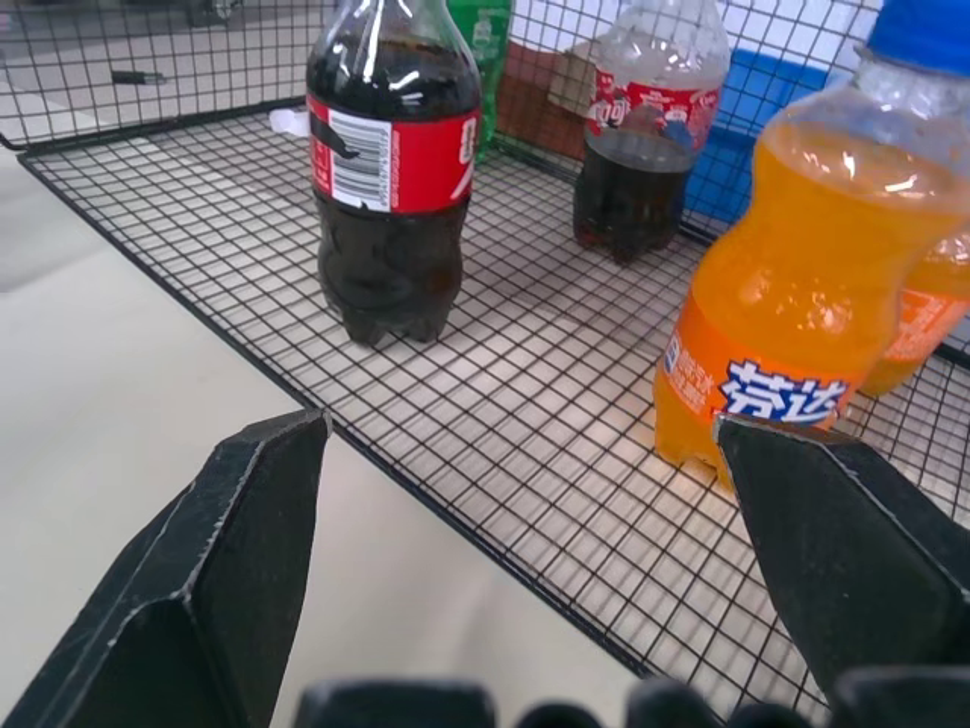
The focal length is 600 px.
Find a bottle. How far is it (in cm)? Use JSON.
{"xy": [391, 76], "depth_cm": 20.4}
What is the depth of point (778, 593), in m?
0.08
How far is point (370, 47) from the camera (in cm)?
20.4
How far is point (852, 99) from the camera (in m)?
0.16
